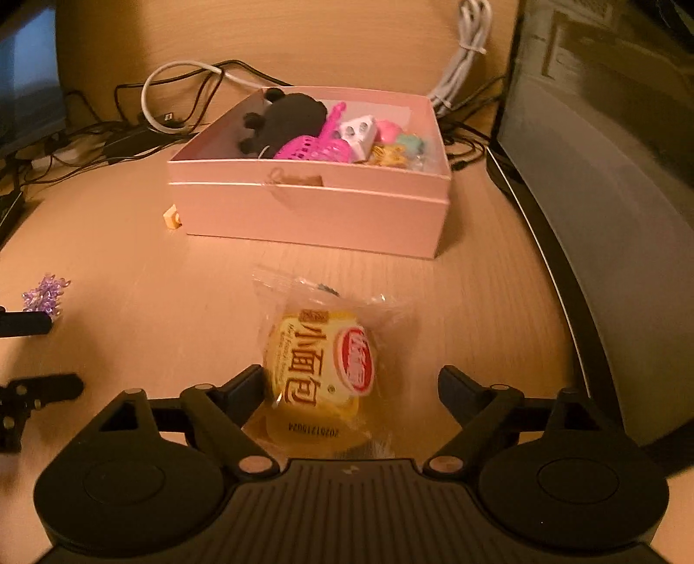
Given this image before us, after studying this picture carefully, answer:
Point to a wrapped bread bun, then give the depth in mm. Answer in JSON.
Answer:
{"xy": [321, 365], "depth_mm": 112}

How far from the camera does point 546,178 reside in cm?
21.4

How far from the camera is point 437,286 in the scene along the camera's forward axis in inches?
8.57

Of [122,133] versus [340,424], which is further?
[122,133]

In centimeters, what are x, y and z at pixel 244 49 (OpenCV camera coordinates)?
(-14.4, -32.4, 31.6)

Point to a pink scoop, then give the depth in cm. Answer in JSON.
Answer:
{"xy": [312, 148], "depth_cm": 22.0}

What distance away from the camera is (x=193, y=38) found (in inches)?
11.60

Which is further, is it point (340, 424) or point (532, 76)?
point (532, 76)

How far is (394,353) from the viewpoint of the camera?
7.24 inches

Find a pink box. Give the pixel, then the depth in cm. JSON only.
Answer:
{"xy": [312, 208], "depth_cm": 20.9}

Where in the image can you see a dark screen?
[26, 78]

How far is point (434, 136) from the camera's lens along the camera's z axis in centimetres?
25.2

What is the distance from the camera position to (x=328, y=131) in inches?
10.75

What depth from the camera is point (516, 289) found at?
0.220m

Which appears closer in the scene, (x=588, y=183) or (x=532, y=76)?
(x=588, y=183)

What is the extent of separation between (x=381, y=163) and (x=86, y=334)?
0.880 feet

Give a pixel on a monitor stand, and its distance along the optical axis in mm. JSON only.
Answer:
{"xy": [607, 217], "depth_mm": 144}

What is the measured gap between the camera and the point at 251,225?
226mm

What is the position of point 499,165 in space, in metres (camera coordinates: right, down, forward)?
(0.155, -0.138, 0.300)

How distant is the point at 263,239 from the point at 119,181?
10.00 inches

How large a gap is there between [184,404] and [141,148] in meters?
0.442

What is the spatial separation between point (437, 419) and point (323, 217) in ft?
0.479
